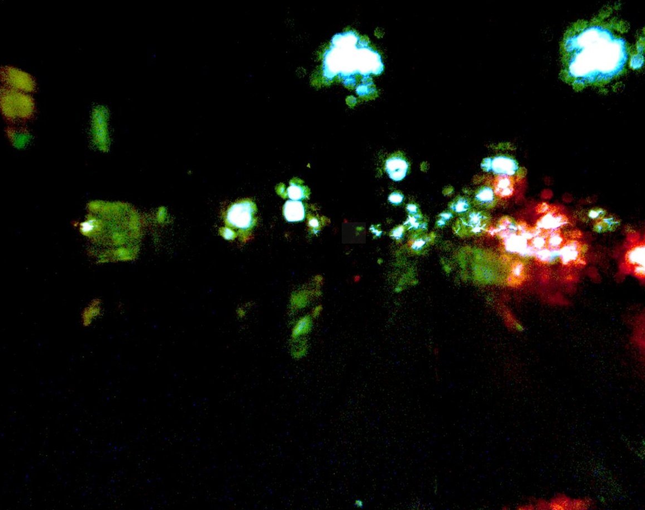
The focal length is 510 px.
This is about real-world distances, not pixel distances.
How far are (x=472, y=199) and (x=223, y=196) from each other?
34.3 metres

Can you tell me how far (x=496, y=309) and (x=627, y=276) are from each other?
3.29 m

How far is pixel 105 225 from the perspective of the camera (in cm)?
2154

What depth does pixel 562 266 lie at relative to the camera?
76.9 feet

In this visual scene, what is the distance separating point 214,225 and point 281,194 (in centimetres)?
1445

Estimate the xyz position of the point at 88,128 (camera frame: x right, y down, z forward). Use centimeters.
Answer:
(-854, -472, 2071)

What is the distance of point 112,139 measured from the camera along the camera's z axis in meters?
22.3

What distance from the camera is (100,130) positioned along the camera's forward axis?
24028 millimetres

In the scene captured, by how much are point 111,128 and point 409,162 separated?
29506 millimetres

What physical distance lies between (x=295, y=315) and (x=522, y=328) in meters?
5.51

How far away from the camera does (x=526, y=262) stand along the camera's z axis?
93.0ft

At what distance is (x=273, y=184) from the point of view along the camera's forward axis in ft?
141

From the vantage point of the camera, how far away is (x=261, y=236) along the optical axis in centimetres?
4018

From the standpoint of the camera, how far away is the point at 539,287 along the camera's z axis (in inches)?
582

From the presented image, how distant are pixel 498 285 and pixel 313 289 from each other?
651cm

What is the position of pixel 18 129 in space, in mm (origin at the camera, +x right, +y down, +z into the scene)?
(-9361, -3936, 17880)

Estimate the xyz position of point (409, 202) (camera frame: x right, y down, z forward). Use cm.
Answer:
(993, -604, 5786)

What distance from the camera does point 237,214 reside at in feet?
114
